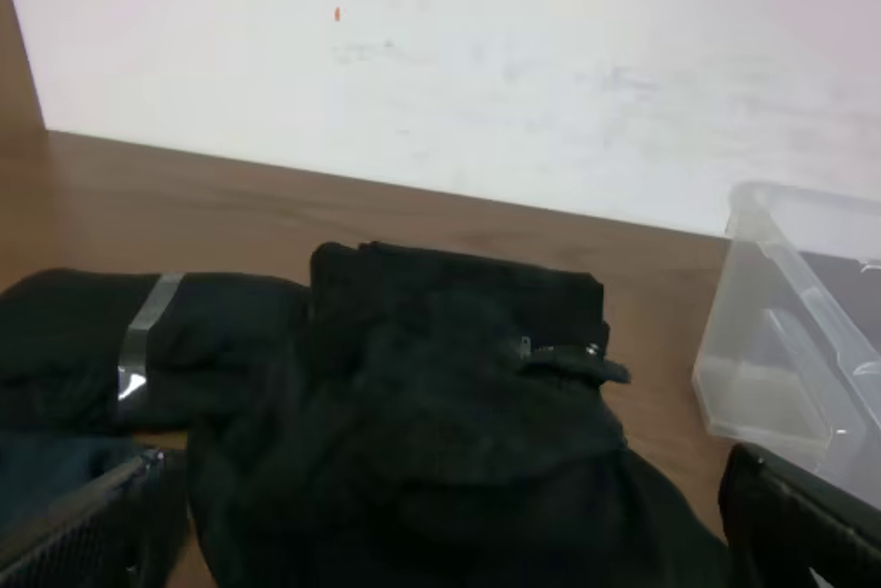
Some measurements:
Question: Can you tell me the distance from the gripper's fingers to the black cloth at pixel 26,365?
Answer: I'd put it at 26.0 cm.

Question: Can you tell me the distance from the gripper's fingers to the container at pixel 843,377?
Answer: I'd put it at 19.3 cm.

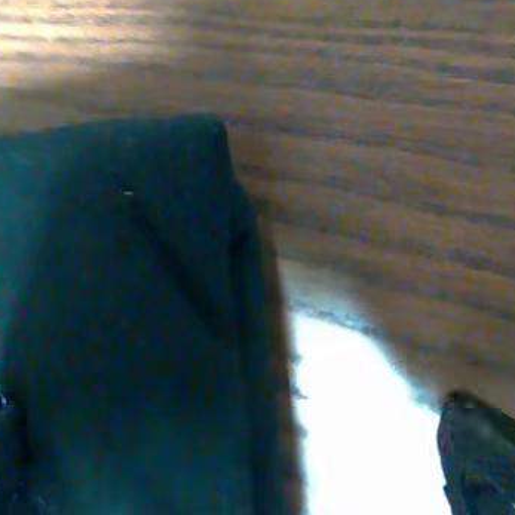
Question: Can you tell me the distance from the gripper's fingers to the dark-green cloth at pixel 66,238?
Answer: I'd put it at 4.6 cm.

